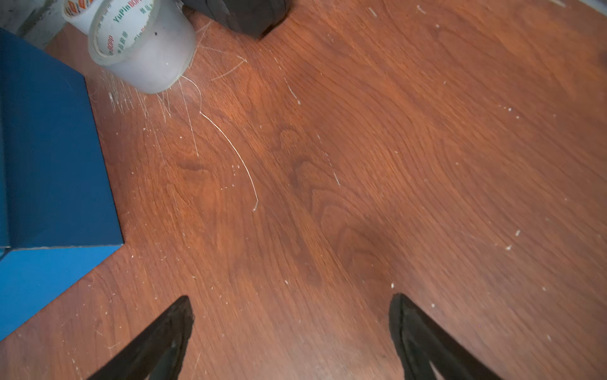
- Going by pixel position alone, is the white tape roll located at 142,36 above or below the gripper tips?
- Above.
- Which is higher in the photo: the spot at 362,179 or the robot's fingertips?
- The spot at 362,179.
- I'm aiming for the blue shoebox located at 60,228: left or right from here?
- Left.
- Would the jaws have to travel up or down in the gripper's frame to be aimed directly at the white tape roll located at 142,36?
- Up.
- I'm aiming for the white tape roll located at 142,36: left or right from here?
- Left.
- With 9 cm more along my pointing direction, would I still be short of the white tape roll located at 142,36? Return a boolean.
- True
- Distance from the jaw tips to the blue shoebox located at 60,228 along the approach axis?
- 75 mm.
